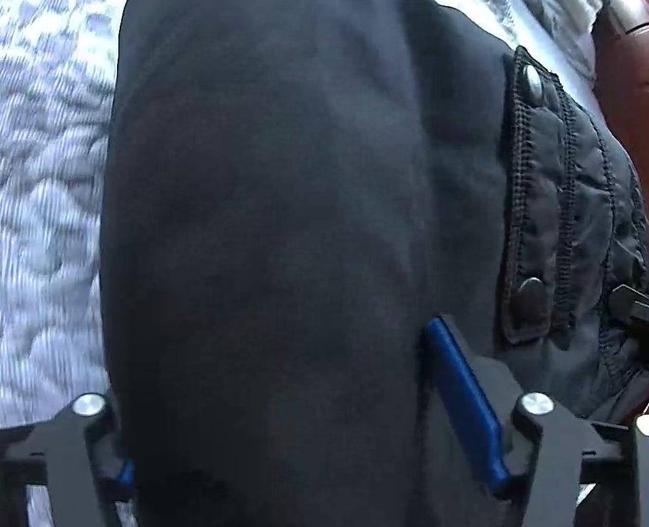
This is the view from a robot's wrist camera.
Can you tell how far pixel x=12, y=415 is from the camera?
10.5 centimetres.

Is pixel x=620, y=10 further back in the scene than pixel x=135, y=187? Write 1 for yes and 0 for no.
1

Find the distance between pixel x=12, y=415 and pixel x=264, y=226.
11.0 centimetres.

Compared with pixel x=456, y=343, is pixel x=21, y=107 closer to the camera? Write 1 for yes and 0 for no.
0

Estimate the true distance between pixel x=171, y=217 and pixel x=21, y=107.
11.4 centimetres.

